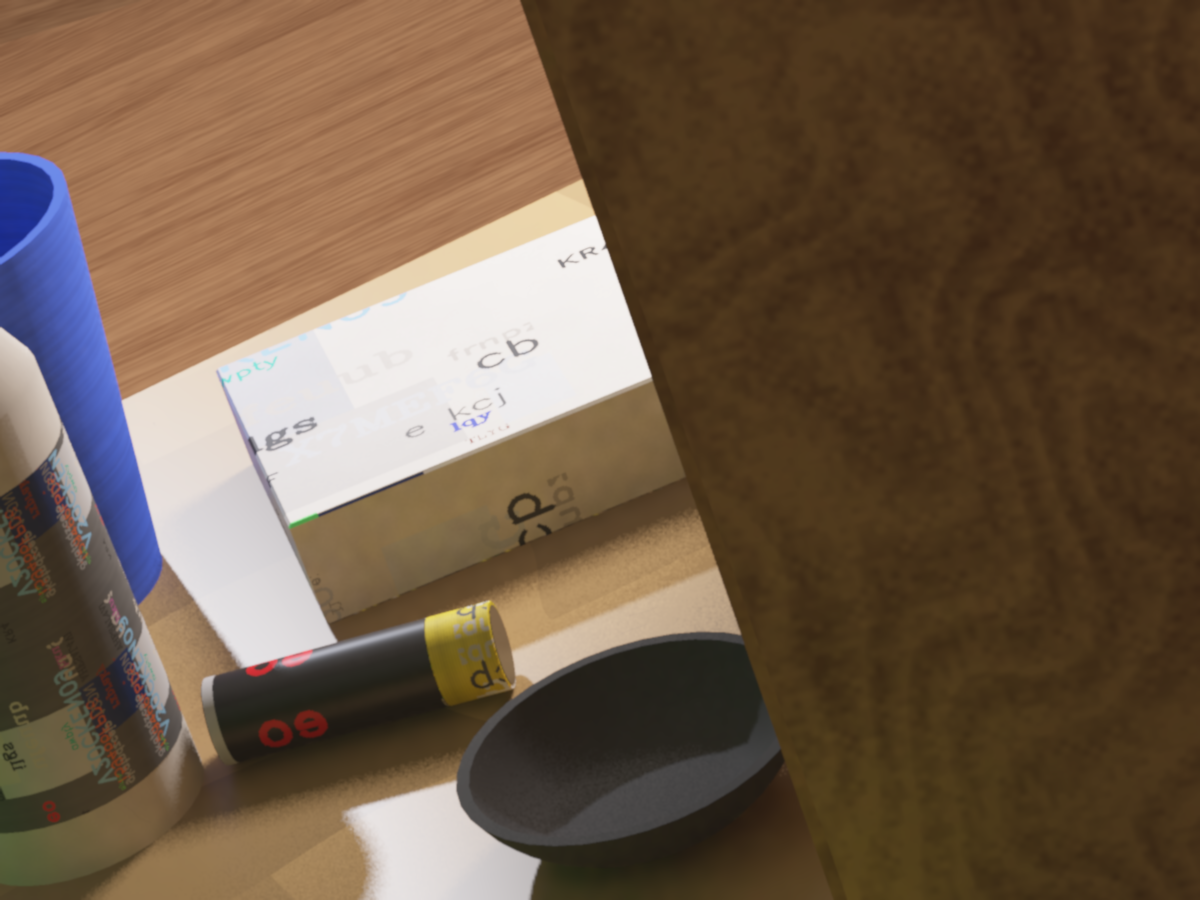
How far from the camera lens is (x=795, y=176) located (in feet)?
2.72

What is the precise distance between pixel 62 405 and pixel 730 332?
372 millimetres

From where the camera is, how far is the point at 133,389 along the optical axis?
3.33 meters

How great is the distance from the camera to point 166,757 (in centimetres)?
111.7

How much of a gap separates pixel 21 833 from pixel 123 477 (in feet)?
0.42

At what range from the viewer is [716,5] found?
815 millimetres

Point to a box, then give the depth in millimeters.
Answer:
[454,421], 1187 millimeters

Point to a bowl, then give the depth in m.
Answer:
[624, 753], 1.078 m

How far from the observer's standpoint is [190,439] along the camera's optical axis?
1.29m

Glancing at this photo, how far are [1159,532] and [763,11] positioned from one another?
0.12 meters

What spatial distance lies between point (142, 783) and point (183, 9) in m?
2.84

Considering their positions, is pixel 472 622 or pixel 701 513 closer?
pixel 701 513

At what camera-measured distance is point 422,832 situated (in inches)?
42.67

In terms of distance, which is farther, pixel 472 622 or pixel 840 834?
pixel 472 622

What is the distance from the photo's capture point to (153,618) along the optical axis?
121.1cm

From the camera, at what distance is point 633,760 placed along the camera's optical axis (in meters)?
1.07

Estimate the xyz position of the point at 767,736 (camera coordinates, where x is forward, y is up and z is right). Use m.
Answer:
(1.058, -0.062, 0.036)

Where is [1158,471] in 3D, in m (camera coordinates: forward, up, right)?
(0.856, -0.004, 0.098)
